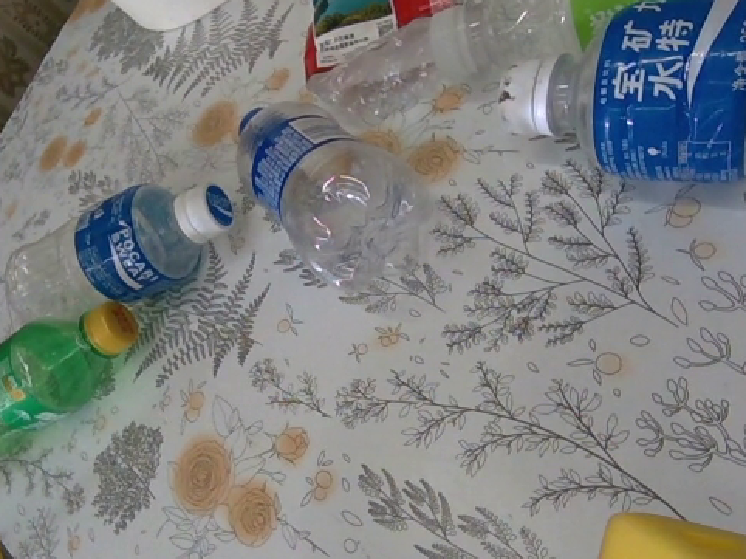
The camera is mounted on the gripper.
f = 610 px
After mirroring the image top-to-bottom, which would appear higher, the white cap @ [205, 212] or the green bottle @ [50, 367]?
the green bottle
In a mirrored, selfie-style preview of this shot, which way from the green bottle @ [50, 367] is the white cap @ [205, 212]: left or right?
left
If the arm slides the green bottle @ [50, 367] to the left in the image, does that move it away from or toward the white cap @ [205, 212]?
away from
